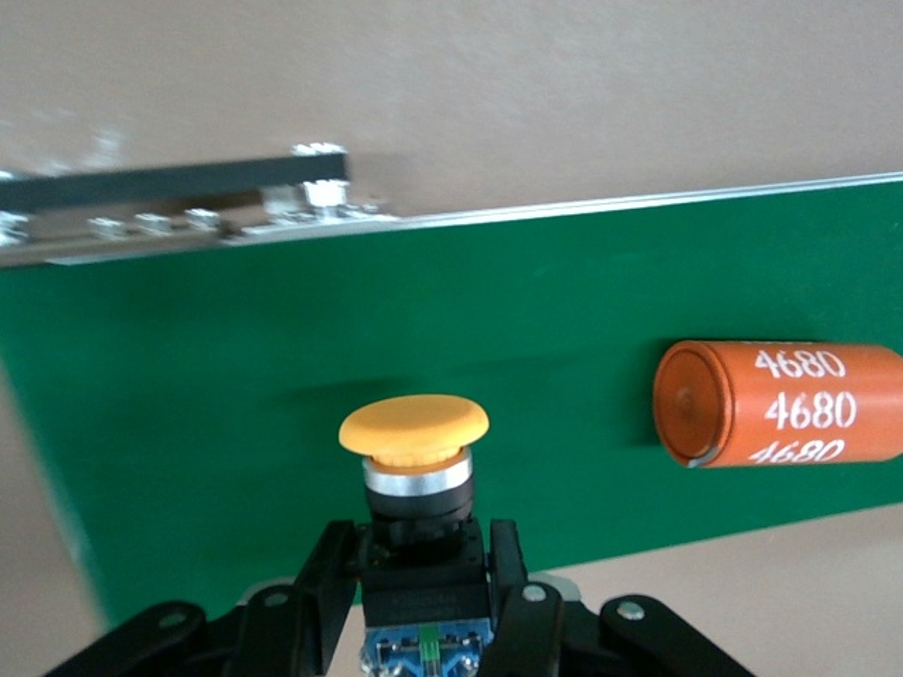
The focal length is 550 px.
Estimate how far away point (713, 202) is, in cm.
19.2
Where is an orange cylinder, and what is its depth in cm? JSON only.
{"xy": [735, 402], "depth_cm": 18.1}
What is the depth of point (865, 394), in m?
0.19
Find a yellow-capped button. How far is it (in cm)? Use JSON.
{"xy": [415, 430], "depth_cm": 13.7}
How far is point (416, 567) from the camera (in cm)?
13.7
